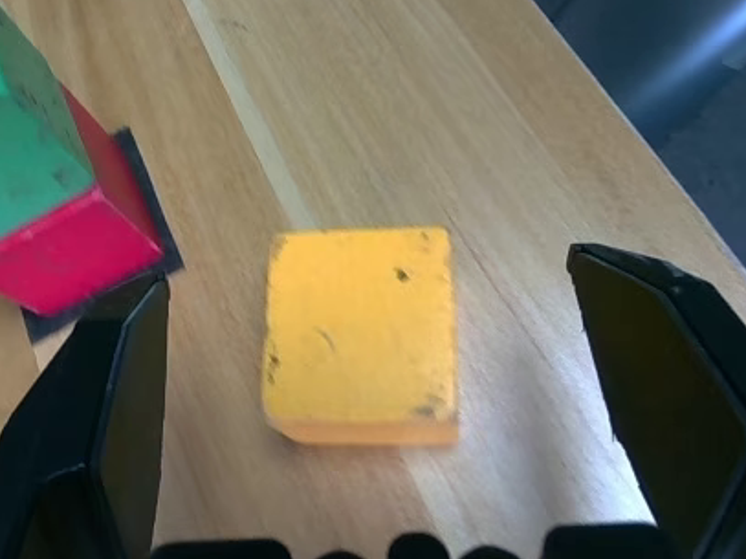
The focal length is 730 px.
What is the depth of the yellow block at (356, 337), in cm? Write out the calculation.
Real size ≈ 3.7 cm
Endpoints: (267, 339), (456, 335)
Apparent size = √((456 - 267)² + (339 - 335)²) = 189 px
Distance = focal length · real size / apparent size = 730 · 3.7 / 189 = 14.3 cm
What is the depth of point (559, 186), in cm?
18.7
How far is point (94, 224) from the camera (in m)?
0.177
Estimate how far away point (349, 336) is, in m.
0.145
